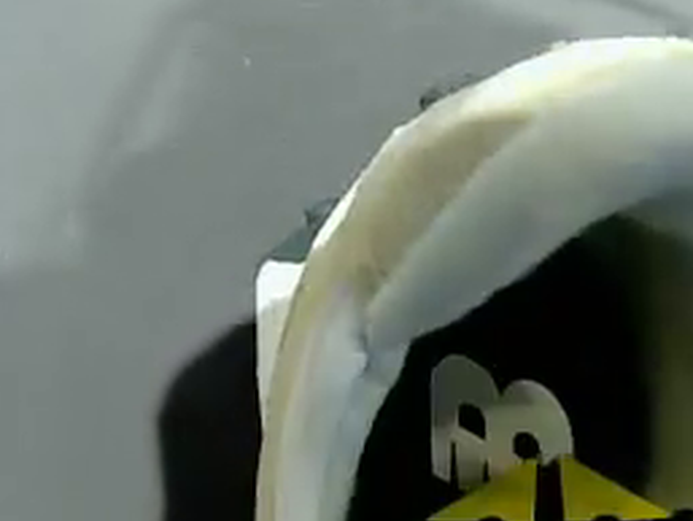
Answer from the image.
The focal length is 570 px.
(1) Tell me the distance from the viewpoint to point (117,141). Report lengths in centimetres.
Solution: 15.6cm
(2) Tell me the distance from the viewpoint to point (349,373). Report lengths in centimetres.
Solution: 6.1cm
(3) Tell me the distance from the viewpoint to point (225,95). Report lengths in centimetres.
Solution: 16.0cm
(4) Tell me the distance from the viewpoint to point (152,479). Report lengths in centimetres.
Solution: 14.0cm
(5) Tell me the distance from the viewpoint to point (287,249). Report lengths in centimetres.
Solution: 15.3cm
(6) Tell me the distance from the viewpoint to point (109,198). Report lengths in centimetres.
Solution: 15.3cm
